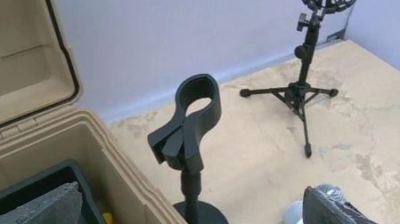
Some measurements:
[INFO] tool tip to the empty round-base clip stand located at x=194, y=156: 20.8 centimetres.
